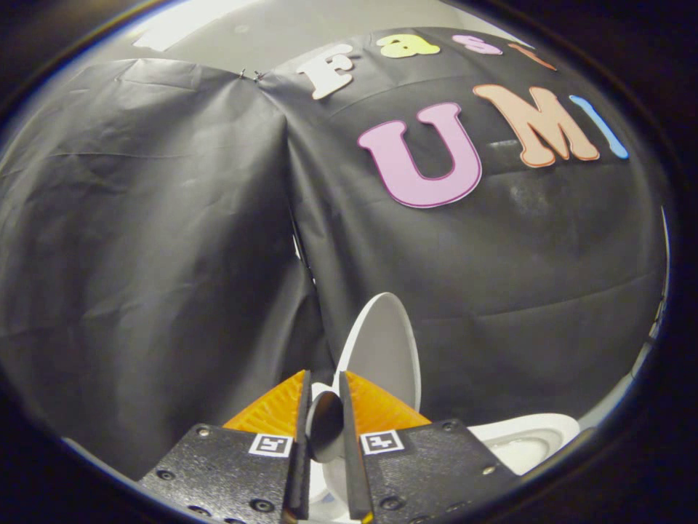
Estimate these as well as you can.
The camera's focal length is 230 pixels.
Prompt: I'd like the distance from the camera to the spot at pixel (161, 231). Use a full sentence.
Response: Judging by eye, the spot at pixel (161, 231) is 13.3 in from the camera.

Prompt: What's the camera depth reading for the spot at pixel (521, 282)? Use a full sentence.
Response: The distance between the camera and the spot at pixel (521, 282) comes out to 16.8 in.

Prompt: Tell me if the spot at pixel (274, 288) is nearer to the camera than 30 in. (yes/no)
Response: Yes

